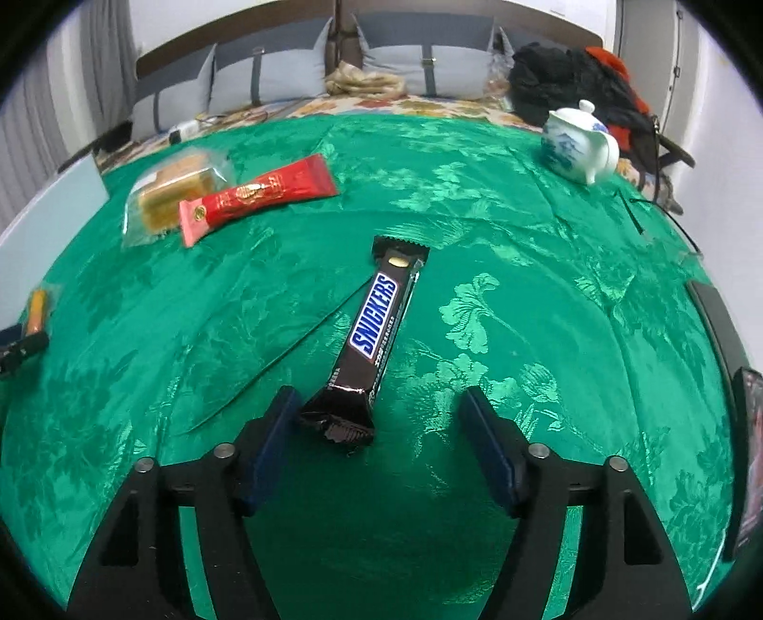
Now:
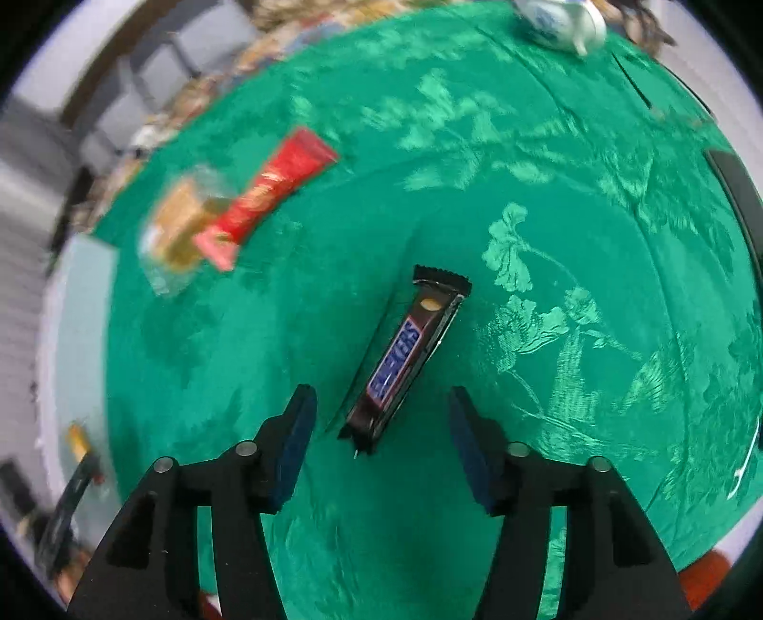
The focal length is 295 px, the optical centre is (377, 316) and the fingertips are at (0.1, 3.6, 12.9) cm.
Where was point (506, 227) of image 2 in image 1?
[473, 290]
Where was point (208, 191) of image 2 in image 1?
[214, 166]
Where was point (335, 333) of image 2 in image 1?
[256, 333]
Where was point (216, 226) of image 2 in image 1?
[202, 201]
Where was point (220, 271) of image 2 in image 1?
[180, 244]
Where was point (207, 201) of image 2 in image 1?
[208, 173]
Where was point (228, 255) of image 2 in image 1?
[196, 232]
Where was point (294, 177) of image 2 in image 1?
[289, 190]
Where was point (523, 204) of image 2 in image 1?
[496, 277]
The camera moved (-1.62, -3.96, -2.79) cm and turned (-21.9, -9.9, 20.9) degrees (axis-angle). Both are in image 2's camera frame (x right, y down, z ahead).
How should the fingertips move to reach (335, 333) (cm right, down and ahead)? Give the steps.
Match in image 1: (256, 333)
Lens distortion: small
With the camera's turn undone = (256, 333) rotated by (21.9, 9.9, -20.9) degrees = (303, 254)
Disparity in y = 254 - 333 = -79 px
Pixels from centre = 254 - 316 = -62 px
Depth = (focal length · move down - pixels from centre · move ahead) / disparity = (295 · (-3.96) - (-62) · (-2.79)) / (-79) = (-1168.2 - 172.98) / (-79) = -1341.18 / (-79) = 17.0 cm
Right of the camera = (x - centre x) · depth / focal length = (335 - 377) · 17.0 / 295 = -2.4 cm
Down from the camera = (y - centre y) · depth / focal length = (333 - 316) · 17.0 / 295 = 1.0 cm
Offset = (right, down, depth) - fingertips = (-2.4, 1.0, 17.0) - (0.1, 3.6, 12.9) = (-2.5, -2.6, 4.1) cm
Between the fingers? no
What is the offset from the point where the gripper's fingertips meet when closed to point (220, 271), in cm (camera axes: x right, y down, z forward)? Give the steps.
Match in image 1: (180, 244)
Lens distortion: too large to triangulate
Depth ≈ 23.1 cm
Right of the camera ≈ -13.8 cm
Down from the camera ≈ -3.9 cm
Offset = (right, down, depth) - fingertips = (-13.8, -3.9, 23.1) - (0.1, 3.6, 12.9) = (-13.9, -7.5, 10.2) cm
Between the fingers? no
